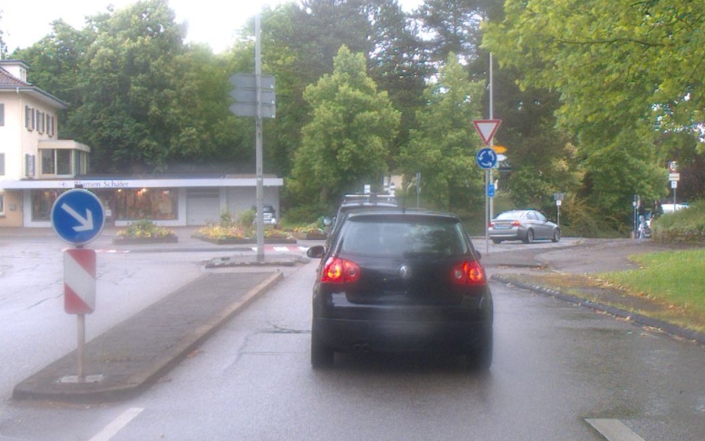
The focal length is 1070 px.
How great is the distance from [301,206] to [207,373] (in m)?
65.6

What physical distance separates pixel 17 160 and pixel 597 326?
64460 mm

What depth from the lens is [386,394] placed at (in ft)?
28.7

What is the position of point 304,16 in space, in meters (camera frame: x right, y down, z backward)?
(-3.30, -13.50, -74.27)

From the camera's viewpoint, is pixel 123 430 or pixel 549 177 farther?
pixel 549 177

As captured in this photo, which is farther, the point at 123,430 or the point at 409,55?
the point at 409,55

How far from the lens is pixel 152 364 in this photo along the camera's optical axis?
31.2ft

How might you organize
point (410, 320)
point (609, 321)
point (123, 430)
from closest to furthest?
point (123, 430)
point (410, 320)
point (609, 321)

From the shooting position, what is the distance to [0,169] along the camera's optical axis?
238 ft

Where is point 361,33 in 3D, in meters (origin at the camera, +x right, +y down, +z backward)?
(0.67, -12.55, -75.34)

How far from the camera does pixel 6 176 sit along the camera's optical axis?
238 feet

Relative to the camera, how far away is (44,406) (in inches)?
321

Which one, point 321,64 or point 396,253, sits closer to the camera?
point 396,253

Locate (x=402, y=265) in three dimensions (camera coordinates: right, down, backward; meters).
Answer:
(0.45, 0.38, -9.55)

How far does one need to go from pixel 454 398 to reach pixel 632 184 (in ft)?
232

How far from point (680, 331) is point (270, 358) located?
5.59m

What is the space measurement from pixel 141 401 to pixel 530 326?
6.87 meters

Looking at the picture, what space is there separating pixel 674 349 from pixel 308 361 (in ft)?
14.2

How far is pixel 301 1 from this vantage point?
74386mm

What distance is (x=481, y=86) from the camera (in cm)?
6905

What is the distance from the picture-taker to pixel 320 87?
66114 millimetres

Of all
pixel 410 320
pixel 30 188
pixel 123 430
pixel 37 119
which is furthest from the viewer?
pixel 37 119

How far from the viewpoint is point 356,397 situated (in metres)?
8.77
